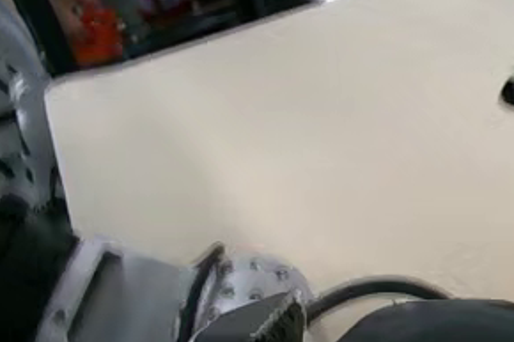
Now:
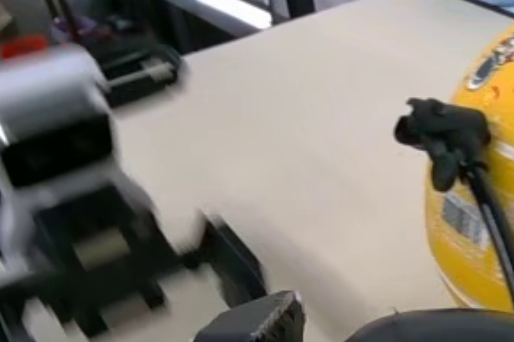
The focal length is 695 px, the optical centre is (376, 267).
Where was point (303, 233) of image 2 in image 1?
[390, 201]
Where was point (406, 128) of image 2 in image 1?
[513, 91]
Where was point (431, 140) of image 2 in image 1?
out of view
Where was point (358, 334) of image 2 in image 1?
on the gripper
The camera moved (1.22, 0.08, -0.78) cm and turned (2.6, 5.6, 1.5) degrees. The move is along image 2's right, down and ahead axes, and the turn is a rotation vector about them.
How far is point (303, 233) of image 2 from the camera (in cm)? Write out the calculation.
Same point in image 1: (390, 201)
Lens distortion: small
Corrected for the turn = (390, 201) rotated by (-2.6, -5.6, -1.5) degrees = (321, 233)
Parallax in x = 321 - 303 = 18 px
Pixels from centre = 321 - 376 = -55 px
Depth = (focal length * move right - pixels from centre * move ahead) / parallax = (695 * 1.22 - (-55) * (-0.78)) / 18 = (847.9 - 42.9) / 18 = 805 / 18 = 44.7 cm
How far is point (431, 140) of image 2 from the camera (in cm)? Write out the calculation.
Same point in image 1: out of view, so can't triangulate
Depth by eye: about 23.1 cm
